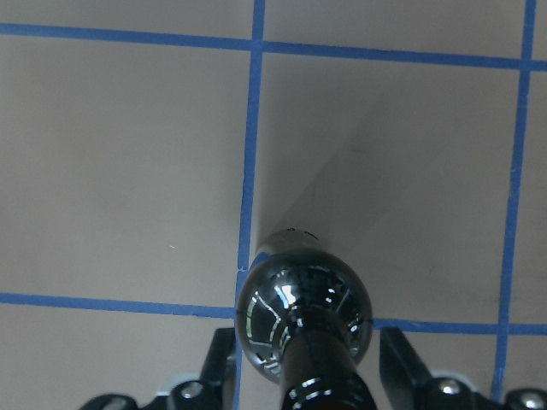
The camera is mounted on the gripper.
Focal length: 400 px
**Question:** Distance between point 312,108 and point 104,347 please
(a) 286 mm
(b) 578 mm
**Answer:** a

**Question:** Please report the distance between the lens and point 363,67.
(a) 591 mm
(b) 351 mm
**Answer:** b

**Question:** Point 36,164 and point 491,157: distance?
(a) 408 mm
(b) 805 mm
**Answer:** a

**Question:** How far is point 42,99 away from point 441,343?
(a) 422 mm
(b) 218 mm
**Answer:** a

